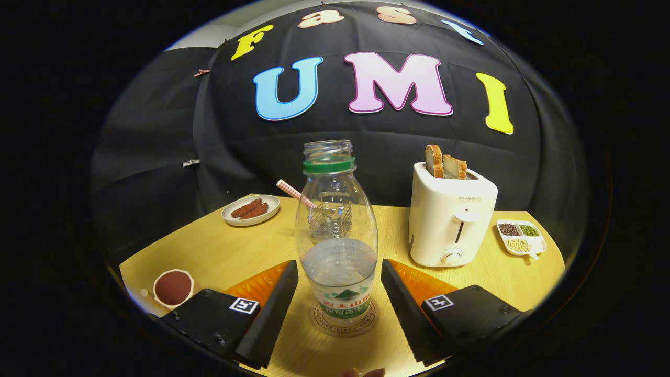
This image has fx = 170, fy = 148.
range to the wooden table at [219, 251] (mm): 311
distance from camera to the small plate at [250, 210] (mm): 497
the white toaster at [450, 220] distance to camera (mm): 194
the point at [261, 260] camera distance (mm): 285
